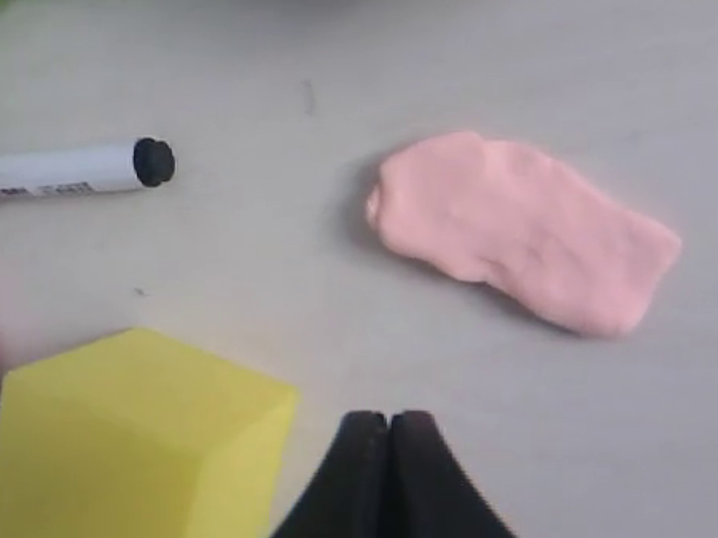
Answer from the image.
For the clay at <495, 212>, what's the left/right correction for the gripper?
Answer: Probably 3.1 cm right.
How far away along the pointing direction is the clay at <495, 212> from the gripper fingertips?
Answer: The clay at <495, 212> is 10.3 cm ahead.
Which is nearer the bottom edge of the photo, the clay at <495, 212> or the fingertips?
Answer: The fingertips are closer to the bottom edge than the clay at <495, 212>.
